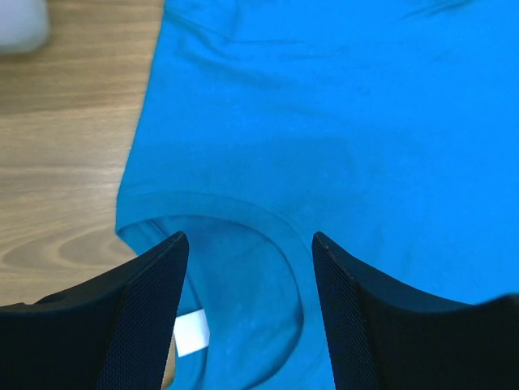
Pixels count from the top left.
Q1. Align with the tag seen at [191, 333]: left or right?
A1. left

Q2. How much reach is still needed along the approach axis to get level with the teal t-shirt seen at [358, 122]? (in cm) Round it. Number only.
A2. 10

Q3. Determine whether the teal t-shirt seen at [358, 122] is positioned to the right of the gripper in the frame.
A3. Yep.

